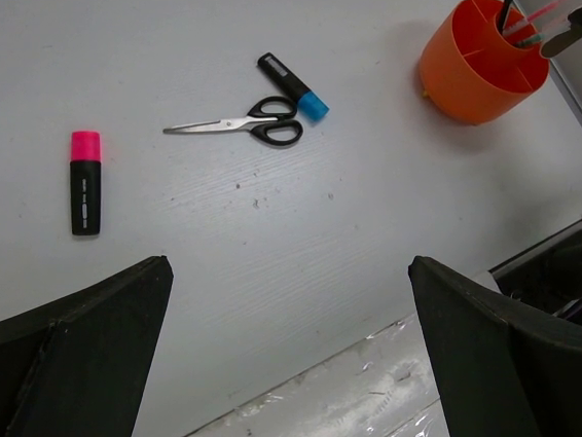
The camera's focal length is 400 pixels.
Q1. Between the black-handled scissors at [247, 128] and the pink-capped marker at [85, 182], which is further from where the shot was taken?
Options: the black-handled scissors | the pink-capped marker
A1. the black-handled scissors

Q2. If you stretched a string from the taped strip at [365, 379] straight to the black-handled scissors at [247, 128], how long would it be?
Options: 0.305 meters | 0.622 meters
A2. 0.305 meters

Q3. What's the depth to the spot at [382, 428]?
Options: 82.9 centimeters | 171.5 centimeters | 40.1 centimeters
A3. 40.1 centimeters

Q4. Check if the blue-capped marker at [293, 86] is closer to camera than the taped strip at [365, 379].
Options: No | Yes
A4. No

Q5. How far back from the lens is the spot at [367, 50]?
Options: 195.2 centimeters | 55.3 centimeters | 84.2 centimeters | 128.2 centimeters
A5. 55.3 centimeters

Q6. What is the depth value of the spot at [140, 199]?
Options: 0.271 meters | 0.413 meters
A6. 0.413 meters

